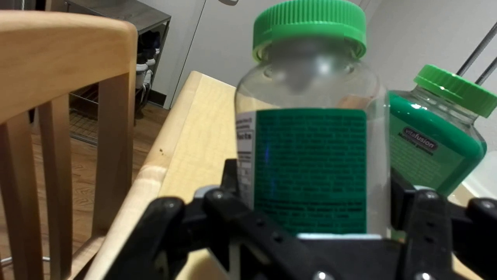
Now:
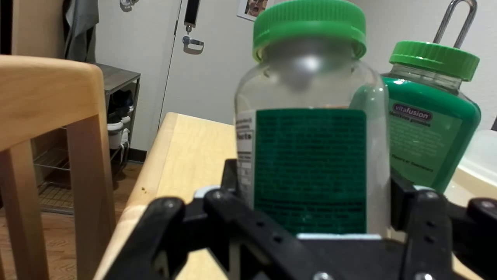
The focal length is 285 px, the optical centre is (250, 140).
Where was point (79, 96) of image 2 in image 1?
[114, 55]
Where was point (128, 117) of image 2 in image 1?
[153, 60]
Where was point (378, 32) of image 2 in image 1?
[426, 16]
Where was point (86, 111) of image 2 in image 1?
[119, 69]
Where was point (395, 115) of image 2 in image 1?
[403, 137]
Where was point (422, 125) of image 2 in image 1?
[426, 152]
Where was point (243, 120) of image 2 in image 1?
moved
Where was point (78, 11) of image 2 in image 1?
out of view
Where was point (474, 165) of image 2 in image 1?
[477, 183]
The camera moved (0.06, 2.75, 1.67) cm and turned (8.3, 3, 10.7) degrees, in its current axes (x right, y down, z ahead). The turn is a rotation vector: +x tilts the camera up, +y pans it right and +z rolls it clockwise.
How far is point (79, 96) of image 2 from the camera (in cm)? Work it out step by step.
Same point in image 1: (114, 55)
Lens distortion: small
Corrected for the turn = (114, 55) rotated by (-8.3, -3, -10.7) degrees = (89, 124)
Parallax in y = 124 - 96 = 28 px
Pixels from centre = 124 - 140 = -16 px
Depth = (focal length * move down - pixels from centre * move ahead) / parallax = (285 * 2.75 - (-16) * 1.67) / 28 = (783.75 - (-26.72)) / 28 = 810.47 / 28 = 28.9 cm
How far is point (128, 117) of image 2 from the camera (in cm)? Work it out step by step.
Same point in image 1: (153, 60)
Lens distortion: small
Corrected for the turn = (153, 60) rotated by (-8.3, -3, -10.7) degrees = (129, 122)
Parallax in y = 122 - 117 = 5 px, too small to triangulate
Depth ~ 157.8 cm
